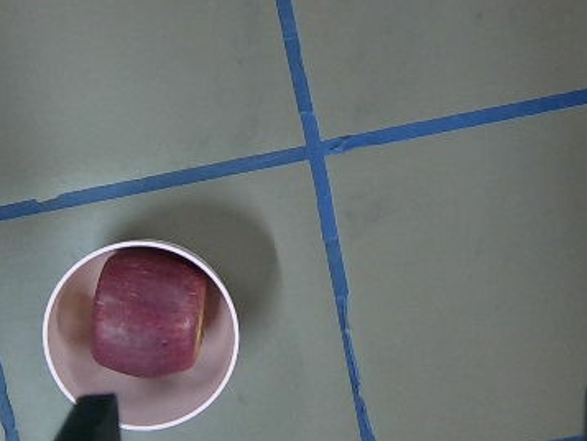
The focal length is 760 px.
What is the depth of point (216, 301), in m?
0.499
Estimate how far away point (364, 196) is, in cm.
51.3
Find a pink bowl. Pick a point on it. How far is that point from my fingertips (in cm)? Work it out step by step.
Where the fingertips would meet: pixel (347, 407), depth: about 16.0 cm
Pink bowl: pixel (161, 402), depth: about 48.8 cm
Ahead = object depth - fingertip depth = 48.8 - 16.0 = 32.8 cm
Right of the fingertips: about -9.4 cm
Down from the fingertips: about 11.5 cm
Total distance = sqrt(ahead^2 + right^2 + down^2) = sqrt(32.8^2 + (-9.4)^2 + 11.5^2) = 36.0 cm
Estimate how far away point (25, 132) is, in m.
0.510
